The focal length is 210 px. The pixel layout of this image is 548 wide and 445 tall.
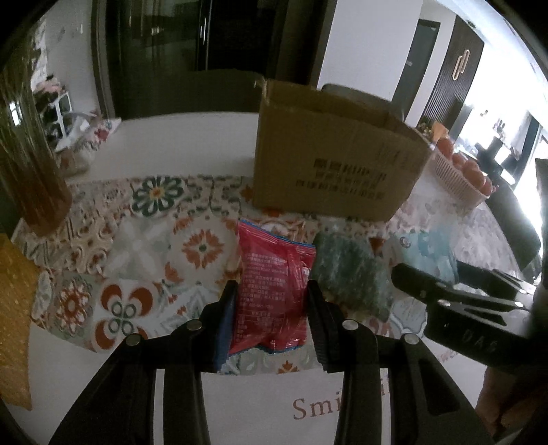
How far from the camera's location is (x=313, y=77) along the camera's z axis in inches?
41.38

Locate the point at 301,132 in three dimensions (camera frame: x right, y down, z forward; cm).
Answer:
(3.1, -10.4, 20.1)

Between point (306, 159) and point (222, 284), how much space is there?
0.562ft

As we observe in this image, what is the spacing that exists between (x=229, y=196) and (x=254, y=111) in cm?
36.0

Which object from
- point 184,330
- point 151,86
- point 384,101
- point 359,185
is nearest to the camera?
point 184,330

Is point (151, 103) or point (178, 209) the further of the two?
point (151, 103)

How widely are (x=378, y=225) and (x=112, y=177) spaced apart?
1.614 feet

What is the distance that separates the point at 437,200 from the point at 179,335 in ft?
1.918

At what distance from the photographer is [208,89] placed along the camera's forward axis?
47.4 centimetres

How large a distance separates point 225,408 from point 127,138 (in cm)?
57.3

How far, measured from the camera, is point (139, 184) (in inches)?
12.02

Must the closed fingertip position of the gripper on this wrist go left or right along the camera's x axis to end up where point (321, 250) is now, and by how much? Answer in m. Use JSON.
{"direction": "right", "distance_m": 0.056}

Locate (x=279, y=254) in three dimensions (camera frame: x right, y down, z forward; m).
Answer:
(0.005, 0.012, 0.117)

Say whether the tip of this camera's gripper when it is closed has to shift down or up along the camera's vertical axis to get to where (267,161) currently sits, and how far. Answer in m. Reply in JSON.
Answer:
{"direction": "up", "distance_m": 0.117}

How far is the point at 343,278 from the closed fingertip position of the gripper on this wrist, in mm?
129

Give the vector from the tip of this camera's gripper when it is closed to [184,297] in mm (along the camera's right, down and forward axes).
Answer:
(-97, 37, 81)

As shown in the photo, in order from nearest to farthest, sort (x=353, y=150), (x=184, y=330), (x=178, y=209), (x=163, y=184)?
1. (x=184, y=330)
2. (x=353, y=150)
3. (x=178, y=209)
4. (x=163, y=184)

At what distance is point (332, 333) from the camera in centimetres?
7.2

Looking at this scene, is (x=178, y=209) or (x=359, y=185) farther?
(x=178, y=209)

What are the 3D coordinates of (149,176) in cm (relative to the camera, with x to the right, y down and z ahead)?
(-21.6, -10.0, 31.9)

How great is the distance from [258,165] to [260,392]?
0.811 feet

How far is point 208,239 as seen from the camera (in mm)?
261

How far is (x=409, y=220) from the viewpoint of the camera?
341 millimetres

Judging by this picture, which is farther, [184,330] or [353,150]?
[353,150]

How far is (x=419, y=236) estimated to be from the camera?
143 mm

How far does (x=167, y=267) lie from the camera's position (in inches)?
9.01

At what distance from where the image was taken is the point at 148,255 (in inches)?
9.22
